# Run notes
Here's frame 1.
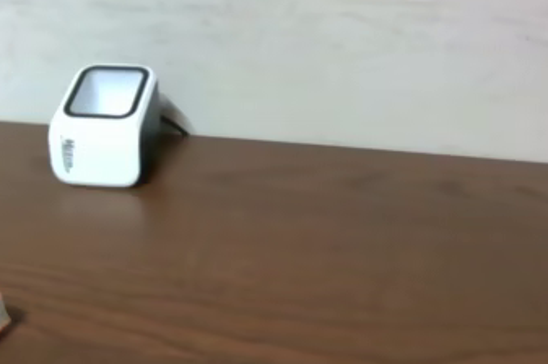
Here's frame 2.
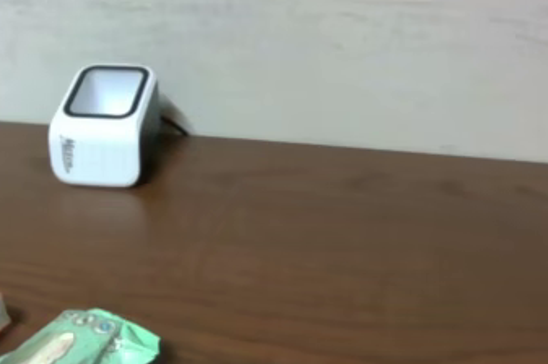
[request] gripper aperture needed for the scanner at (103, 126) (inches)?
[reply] 4.0 in
